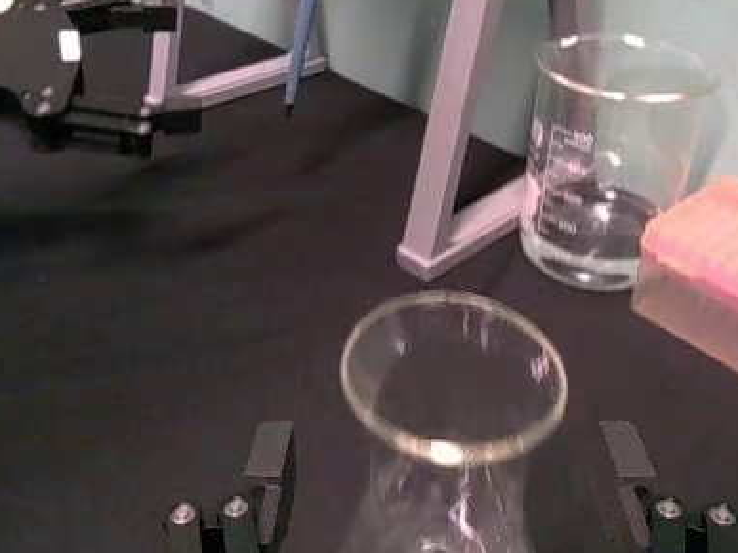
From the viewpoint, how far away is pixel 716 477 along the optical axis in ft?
1.018

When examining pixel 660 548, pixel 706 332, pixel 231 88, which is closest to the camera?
pixel 660 548

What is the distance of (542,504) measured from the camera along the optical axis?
30.2 cm

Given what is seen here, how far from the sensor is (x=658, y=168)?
1.209 ft

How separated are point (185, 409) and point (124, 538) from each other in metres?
0.065

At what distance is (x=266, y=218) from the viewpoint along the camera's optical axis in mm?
467

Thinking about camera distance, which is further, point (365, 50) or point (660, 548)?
point (365, 50)

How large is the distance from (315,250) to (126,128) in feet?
0.448

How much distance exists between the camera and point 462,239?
1.404 ft

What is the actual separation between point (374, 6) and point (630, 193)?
1.018 ft

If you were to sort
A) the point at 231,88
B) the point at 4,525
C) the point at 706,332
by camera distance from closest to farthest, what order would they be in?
the point at 4,525 → the point at 706,332 → the point at 231,88

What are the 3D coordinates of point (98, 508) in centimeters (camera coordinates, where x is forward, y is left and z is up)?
(30.0, 10.2, -8.7)

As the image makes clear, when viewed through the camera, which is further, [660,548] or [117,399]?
[117,399]

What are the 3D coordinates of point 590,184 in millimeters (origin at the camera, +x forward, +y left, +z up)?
(376, -113, 47)

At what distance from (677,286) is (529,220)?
0.293 feet

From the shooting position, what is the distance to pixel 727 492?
0.998ft

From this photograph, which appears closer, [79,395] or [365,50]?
[79,395]

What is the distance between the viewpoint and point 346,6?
623 mm

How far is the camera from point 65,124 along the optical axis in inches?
13.28

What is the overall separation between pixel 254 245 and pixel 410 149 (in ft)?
0.522

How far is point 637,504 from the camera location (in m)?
0.145

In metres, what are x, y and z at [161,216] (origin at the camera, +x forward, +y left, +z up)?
(0.467, 0.127, 0.038)

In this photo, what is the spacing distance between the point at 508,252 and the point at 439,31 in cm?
20.9
